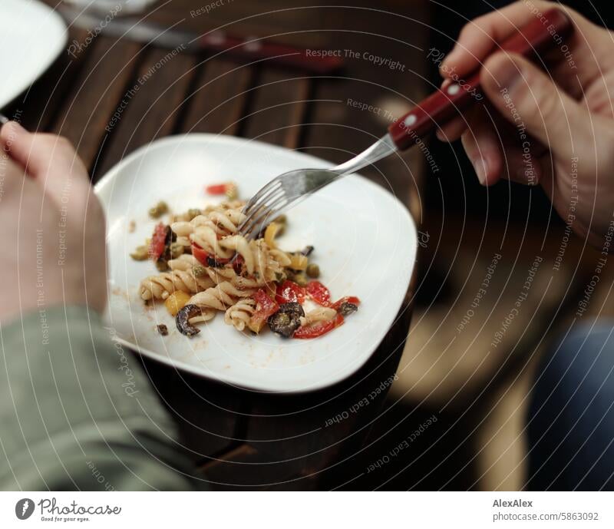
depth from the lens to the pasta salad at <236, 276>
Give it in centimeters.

That's 47.3 centimeters.

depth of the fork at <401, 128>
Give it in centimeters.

That's 45.7 centimeters.

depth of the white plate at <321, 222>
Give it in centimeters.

That's 52.2 centimeters.

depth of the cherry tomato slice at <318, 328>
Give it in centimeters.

That's 46.7 centimeters.

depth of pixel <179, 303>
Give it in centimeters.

That's 47.1 centimeters.

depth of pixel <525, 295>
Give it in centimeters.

That's 49.8 centimeters.

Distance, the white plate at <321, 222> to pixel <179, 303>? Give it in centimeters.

It's about 10.3 centimeters.

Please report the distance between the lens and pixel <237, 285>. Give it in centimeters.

Roughly 47.1 centimeters.

